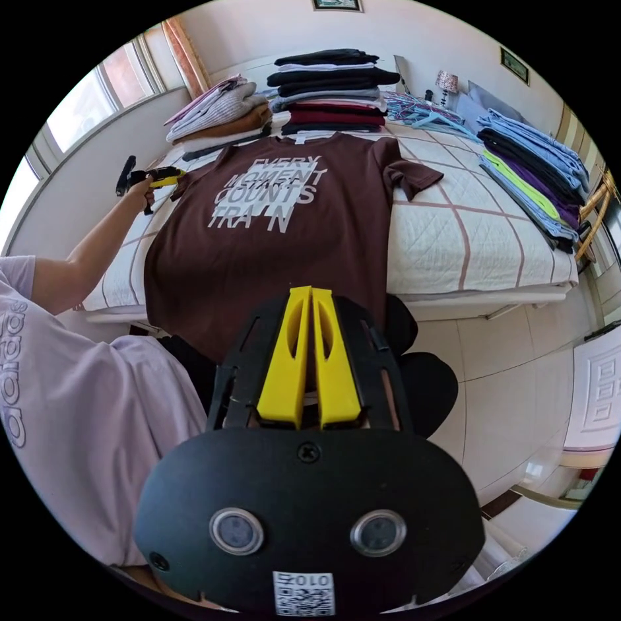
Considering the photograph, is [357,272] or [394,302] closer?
[357,272]

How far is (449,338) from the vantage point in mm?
734

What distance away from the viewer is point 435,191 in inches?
11.34

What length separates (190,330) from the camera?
285 millimetres

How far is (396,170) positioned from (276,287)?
1.038ft

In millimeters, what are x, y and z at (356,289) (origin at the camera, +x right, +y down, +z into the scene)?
(63, -29, 251)

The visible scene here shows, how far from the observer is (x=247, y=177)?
35.2 cm

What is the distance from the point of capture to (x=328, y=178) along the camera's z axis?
0.31m

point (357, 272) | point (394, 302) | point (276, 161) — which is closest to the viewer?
point (357, 272)

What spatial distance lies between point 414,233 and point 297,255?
197mm

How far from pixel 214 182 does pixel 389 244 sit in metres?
0.43

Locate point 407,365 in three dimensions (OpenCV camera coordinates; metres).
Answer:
(0.151, 0.085, 0.259)

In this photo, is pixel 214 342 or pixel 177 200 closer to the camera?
pixel 214 342

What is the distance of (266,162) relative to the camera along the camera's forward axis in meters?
0.37

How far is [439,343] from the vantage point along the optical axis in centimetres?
73.3

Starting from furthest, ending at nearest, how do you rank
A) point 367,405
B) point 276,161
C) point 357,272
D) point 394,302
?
point 276,161 → point 394,302 → point 357,272 → point 367,405

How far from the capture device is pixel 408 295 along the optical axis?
1.054ft

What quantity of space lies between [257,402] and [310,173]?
1.346 ft

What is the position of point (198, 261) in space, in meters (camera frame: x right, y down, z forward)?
(-0.202, -0.089, 0.296)

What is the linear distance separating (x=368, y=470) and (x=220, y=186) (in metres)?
0.52

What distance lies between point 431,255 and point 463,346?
75.1 centimetres

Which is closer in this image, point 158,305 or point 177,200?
point 158,305

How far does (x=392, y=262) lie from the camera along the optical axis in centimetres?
28.0
